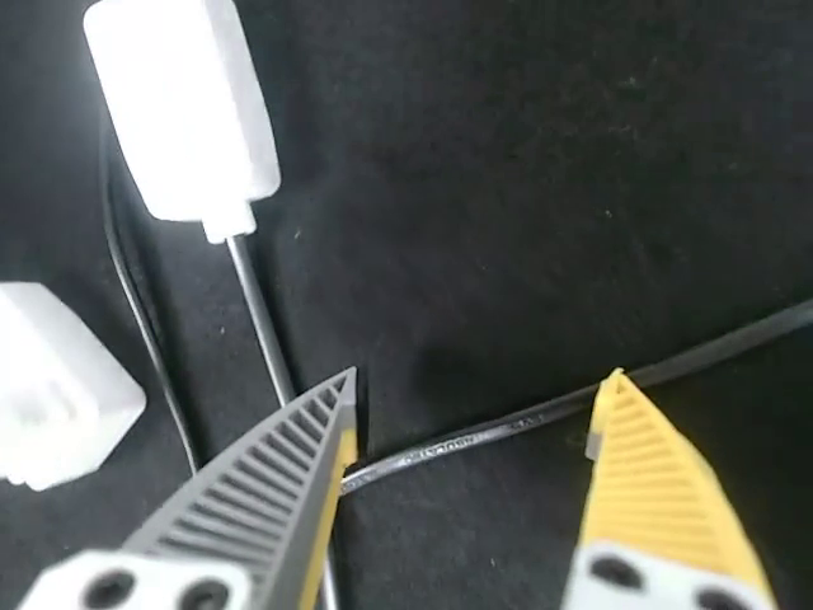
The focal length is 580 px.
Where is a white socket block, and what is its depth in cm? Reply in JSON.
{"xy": [59, 383], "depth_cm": 13.6}
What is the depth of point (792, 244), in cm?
10.9
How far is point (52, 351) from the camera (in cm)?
13.9
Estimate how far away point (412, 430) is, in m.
0.131
